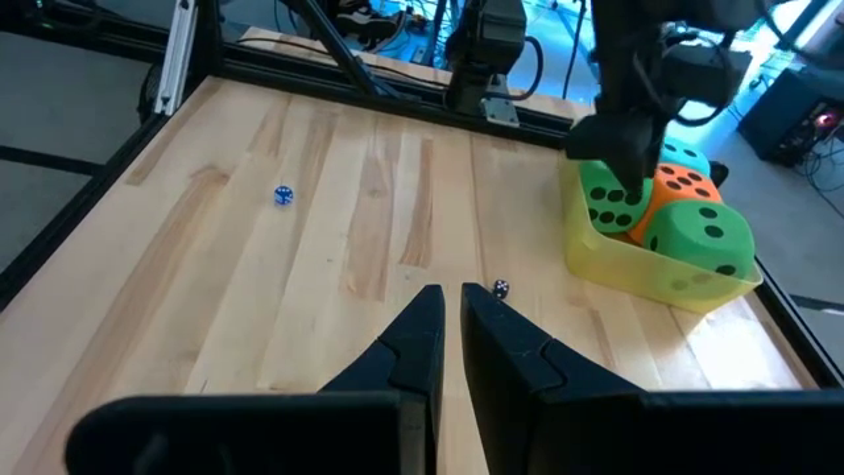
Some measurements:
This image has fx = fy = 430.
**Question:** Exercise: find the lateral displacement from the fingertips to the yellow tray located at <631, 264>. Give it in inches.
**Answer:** right by 8.3 inches

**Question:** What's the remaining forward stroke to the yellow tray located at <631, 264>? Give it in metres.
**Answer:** around 0.317 metres

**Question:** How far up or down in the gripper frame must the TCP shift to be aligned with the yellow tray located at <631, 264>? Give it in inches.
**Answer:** down by 5.2 inches

